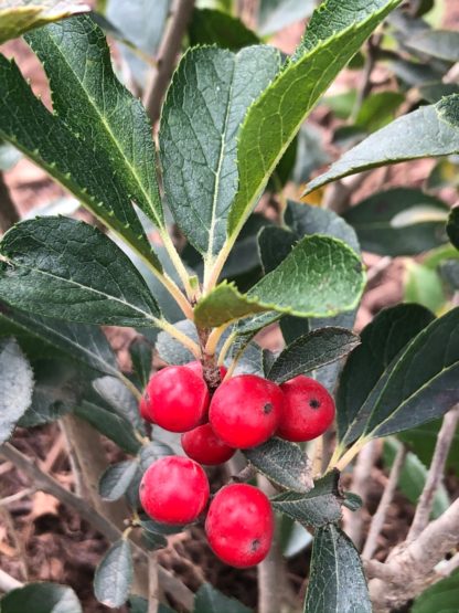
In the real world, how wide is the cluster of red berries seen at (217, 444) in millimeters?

20 millimeters

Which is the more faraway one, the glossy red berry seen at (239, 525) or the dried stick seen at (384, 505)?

the dried stick

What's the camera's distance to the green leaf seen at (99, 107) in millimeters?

138 millimeters

